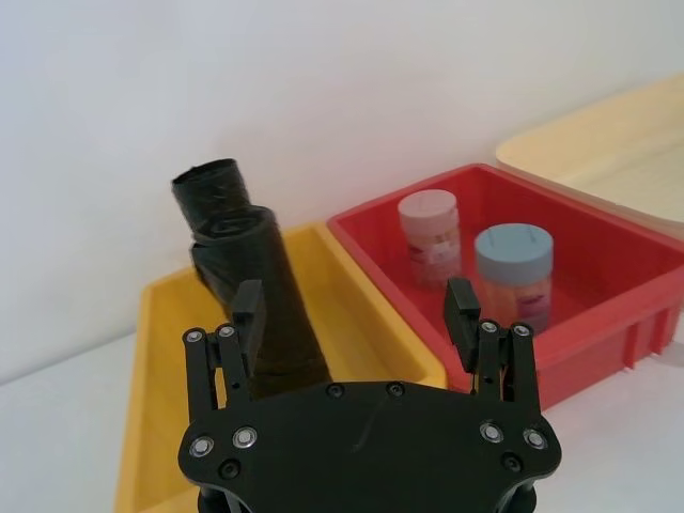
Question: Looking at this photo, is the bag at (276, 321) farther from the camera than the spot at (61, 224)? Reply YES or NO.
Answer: NO

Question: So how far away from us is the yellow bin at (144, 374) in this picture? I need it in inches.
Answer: I'd say 11.7 in.

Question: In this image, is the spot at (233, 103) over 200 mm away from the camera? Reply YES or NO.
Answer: YES

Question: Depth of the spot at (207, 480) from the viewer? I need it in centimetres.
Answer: It's 9.5 cm away.

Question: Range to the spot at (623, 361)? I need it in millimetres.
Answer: 289 mm.

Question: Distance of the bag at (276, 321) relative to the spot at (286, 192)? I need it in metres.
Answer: Straight line: 0.216 m.

